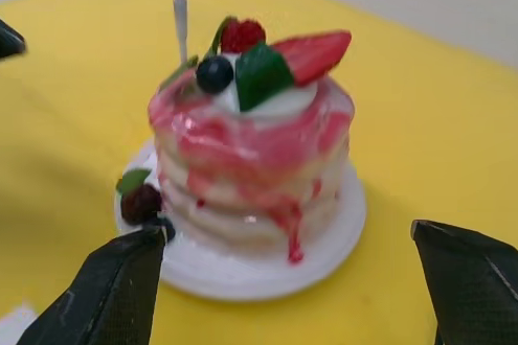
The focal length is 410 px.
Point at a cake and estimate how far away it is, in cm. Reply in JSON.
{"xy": [250, 121], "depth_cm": 14.6}
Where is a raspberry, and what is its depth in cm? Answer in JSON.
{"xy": [241, 36], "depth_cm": 15.9}
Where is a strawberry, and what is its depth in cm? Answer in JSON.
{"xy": [311, 54], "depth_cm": 15.1}
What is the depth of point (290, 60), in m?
0.149
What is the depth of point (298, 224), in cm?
16.9
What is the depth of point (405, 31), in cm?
36.2
